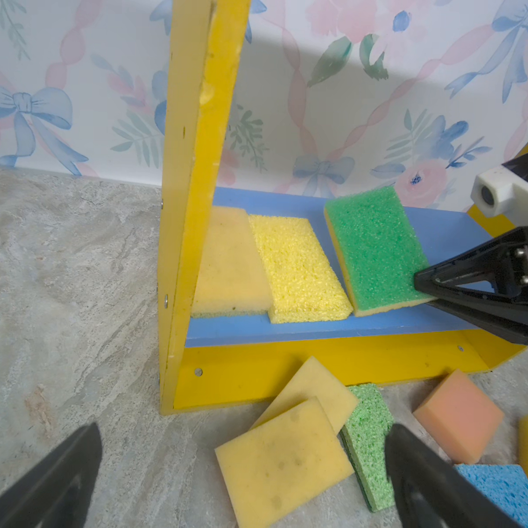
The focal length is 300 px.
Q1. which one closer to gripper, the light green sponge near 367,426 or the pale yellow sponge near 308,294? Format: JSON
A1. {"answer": "pale yellow sponge"}

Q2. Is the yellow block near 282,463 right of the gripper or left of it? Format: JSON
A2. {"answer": "right"}

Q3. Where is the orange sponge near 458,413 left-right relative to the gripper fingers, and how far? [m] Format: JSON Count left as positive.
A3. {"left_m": -0.278}

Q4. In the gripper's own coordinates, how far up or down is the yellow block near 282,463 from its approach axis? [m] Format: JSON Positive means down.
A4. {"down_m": 0.189}

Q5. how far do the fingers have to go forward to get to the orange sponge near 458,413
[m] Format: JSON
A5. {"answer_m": 0.194}

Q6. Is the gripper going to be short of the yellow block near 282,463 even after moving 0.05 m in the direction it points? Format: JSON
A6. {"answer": true}

